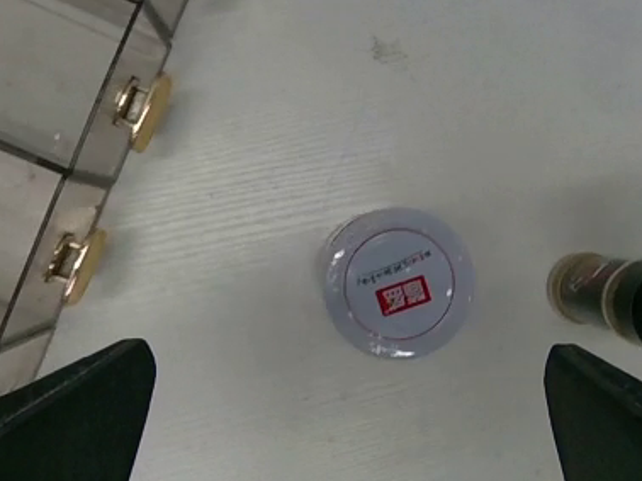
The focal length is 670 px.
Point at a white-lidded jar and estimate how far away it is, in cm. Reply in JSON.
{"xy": [398, 282], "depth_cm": 26.2}
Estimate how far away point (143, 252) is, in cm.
34.3
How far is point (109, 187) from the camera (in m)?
0.335
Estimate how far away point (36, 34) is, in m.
0.331
